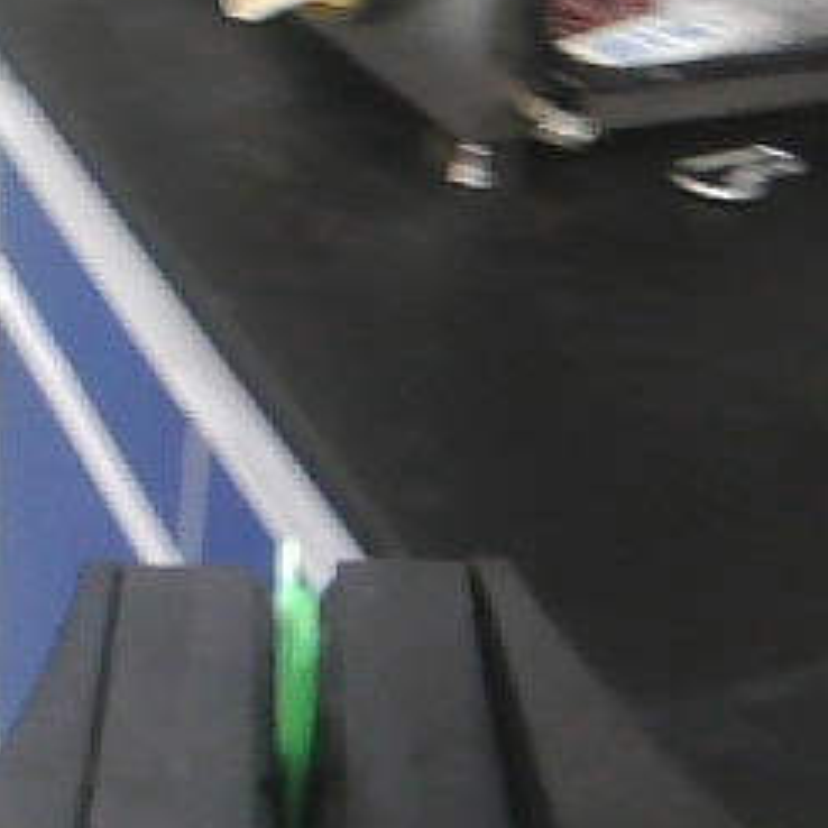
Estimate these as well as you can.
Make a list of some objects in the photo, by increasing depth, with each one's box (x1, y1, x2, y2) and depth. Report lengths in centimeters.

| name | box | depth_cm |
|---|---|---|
| small metal part | [512, 88, 602, 151] | 90.5 |
| small metal part | [444, 141, 498, 192] | 94.6 |
| small metal part | [670, 145, 808, 205] | 97.8 |

